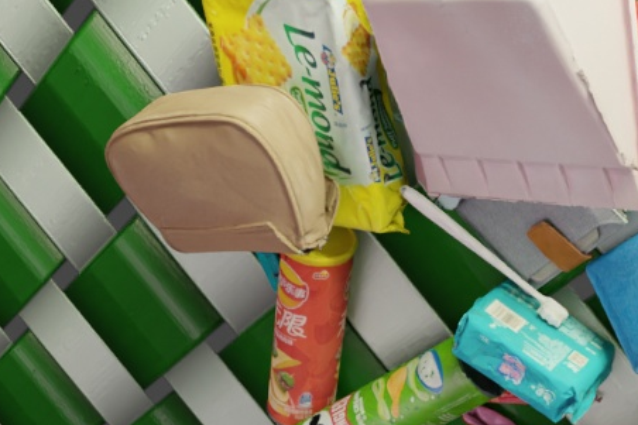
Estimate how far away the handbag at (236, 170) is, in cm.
110.0
